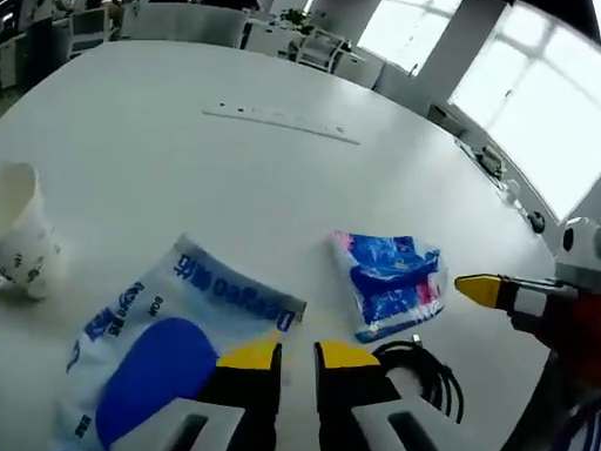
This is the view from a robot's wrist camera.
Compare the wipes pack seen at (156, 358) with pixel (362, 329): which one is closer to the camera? The nearer one is the wipes pack seen at (156, 358).
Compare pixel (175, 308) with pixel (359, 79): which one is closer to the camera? The nearer one is pixel (175, 308).
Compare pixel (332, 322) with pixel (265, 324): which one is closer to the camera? The nearer one is pixel (265, 324).
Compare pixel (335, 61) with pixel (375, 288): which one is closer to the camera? The nearer one is pixel (375, 288).
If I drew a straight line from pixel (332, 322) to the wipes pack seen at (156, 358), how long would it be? Looks like 13.5 cm.
